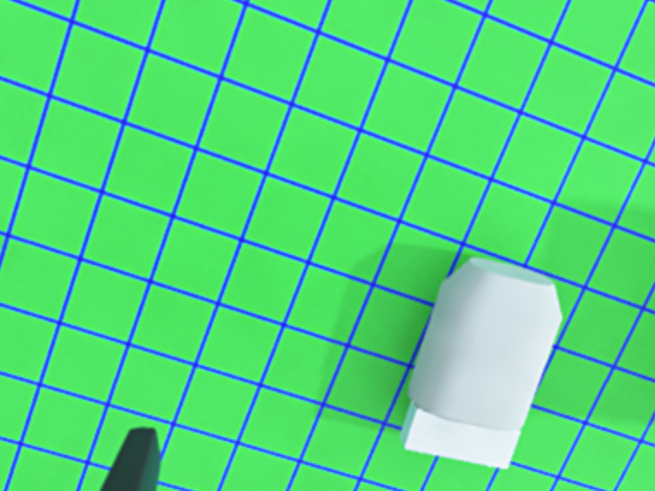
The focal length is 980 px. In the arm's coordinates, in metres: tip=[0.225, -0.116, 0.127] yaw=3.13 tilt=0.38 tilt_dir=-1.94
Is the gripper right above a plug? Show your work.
Plug: at (481, 362)
Where the gripper would land: (361, 297)
Offset right in the picture: about 0.021 m
Offset up in the picture: about -0.009 m
Picture right, in the arm's axes = (cos(yaw), sin(yaw)) = (cos(3.13), sin(3.13)) = (-1.000, 0.012)
Picture up, in the arm's axes = (-sin(yaw), cos(yaw)) = (-0.012, -1.000)
Move = offset right * picture right + offset up * picture up = 0.021 * (-1.000, 0.012) + (-0.009) * (-0.012, -1.000) = (-0.021, 0.009) m
New position = tip + move = (0.225, -0.116) + (-0.021, 0.009) = (0.204, -0.107) m
Distance to move = sqrt((-0.021)^2 + 0.009^2) = 0.023 m
Lined up (within 0.02 m)? 0.023 >= 0.02, so no
